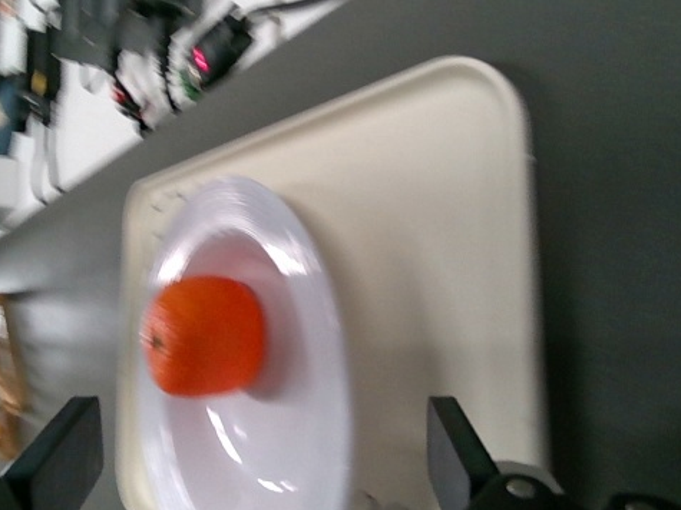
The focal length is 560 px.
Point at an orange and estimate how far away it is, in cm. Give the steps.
Position in the image: (204, 335)
Edges: (141, 336), (264, 336)
Size in the image = 264 - 141 = 123 px
Real size ≈ 6.7 cm
Distance from the camera = focal length * real size / size in the image = 560 * 6.7 / 123 = 30.5 cm
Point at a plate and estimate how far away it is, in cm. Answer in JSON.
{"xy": [248, 467], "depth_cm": 32.7}
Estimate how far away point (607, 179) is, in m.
0.177
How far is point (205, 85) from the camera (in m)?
0.412
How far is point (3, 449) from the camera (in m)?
0.844
